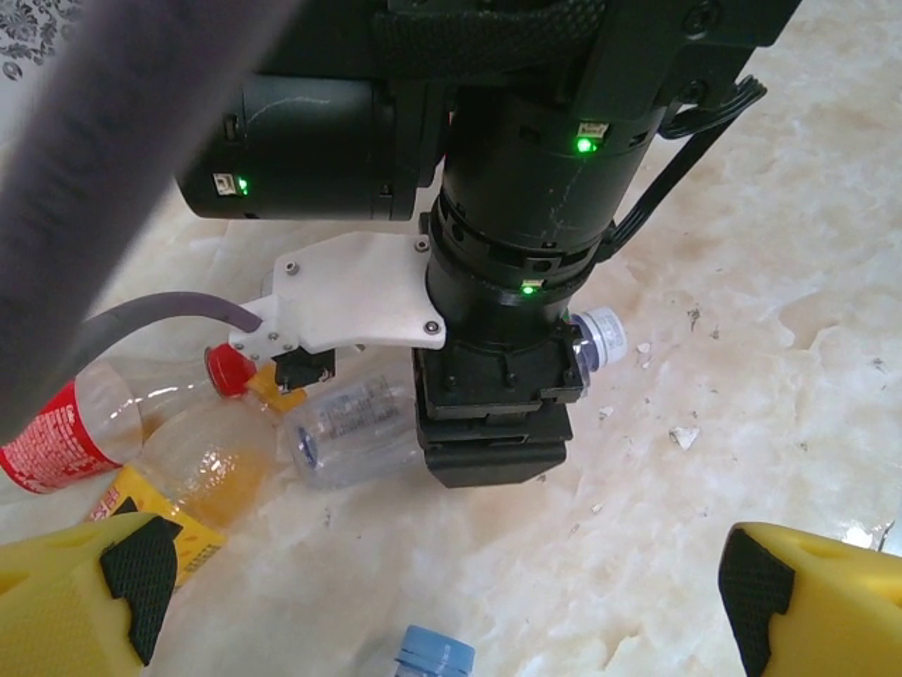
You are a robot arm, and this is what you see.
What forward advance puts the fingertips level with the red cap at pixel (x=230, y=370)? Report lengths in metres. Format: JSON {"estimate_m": 0.199}
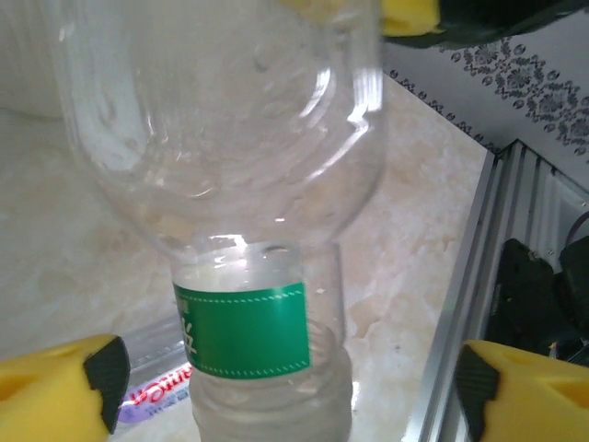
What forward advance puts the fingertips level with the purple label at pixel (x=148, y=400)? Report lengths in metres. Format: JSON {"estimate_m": 0.071}
